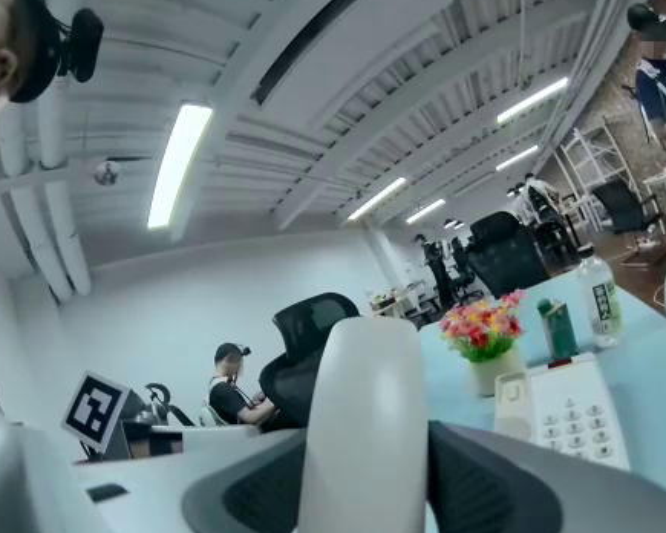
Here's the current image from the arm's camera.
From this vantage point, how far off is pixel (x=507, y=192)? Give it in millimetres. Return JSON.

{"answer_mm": 3947}

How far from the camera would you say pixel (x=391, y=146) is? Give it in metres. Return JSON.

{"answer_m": 3.50}

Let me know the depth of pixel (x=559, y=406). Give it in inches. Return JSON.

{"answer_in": 7}

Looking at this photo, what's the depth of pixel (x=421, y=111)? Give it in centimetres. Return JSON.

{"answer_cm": 290}

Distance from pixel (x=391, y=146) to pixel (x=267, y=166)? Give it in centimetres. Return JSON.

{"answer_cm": 194}

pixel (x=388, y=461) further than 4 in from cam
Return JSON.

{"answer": false}

